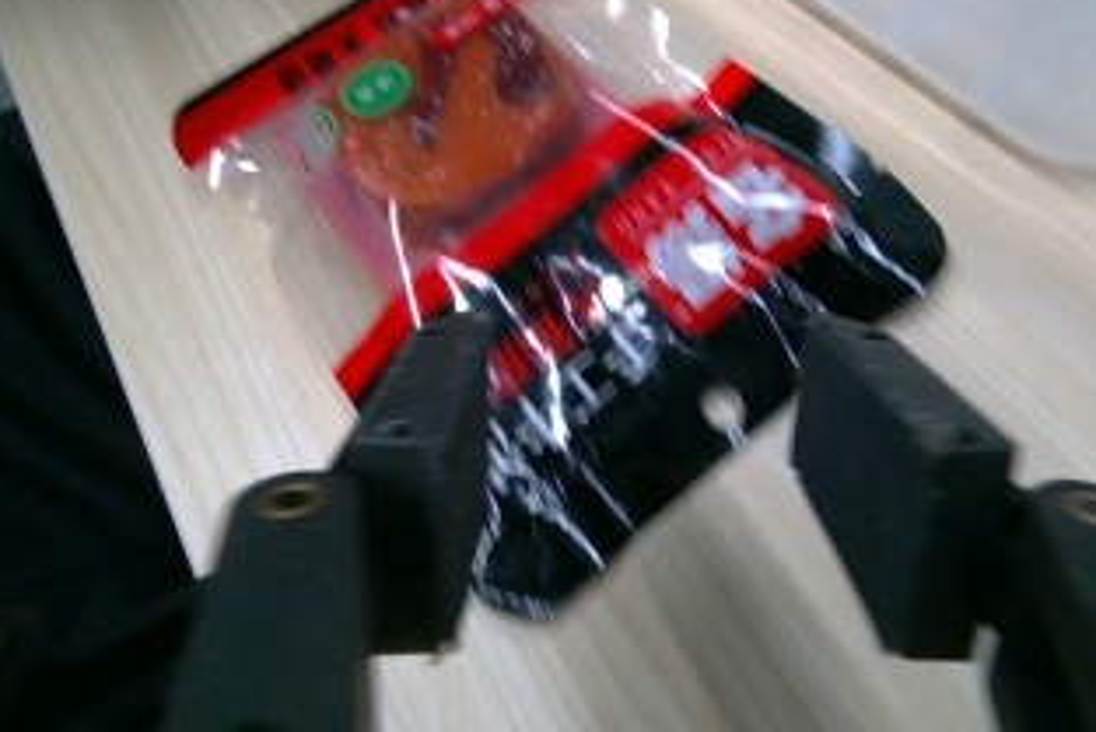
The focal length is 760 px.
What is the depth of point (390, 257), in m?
0.17
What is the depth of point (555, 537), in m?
0.14
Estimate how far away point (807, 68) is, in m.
0.19
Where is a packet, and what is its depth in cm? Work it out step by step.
Location: (572, 183)
Opposite edges: (341, 377), (767, 89)
Apparent size = √((767 - 341)² + (377 - 89)²) = 514 px
Real size ≈ 11.7 cm
Depth = focal length · real size / apparent size = 760 · 11.7 / 514 = 17.3 cm
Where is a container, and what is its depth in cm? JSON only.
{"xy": [1094, 12], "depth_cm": 12.5}
